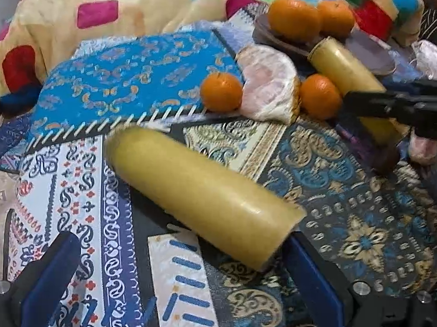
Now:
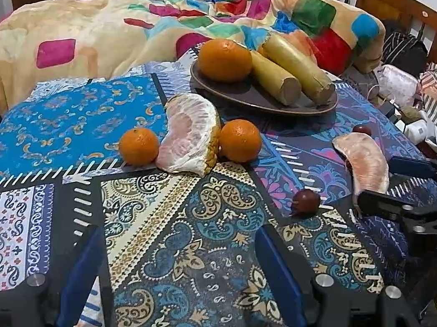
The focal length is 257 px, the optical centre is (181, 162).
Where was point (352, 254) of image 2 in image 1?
[427, 209]
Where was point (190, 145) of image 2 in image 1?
[274, 93]
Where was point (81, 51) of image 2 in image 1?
[124, 11]
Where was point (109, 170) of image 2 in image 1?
[190, 117]
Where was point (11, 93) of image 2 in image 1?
[50, 56]
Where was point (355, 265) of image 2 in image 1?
[430, 220]
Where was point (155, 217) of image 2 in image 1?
[250, 163]
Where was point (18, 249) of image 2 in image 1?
[90, 205]
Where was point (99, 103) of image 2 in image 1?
[162, 53]
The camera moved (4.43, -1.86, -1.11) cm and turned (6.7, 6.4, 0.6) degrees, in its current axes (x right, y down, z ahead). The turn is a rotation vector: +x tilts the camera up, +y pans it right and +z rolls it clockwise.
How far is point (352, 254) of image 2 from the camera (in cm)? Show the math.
Same point in image 1: (427, 209)
Lens distortion: too large to triangulate
Depth by eye: about 14.4 cm
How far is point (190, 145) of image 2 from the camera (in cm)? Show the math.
Same point in image 1: (274, 93)
Lens distortion: too large to triangulate
Depth by eye: about 21.1 cm
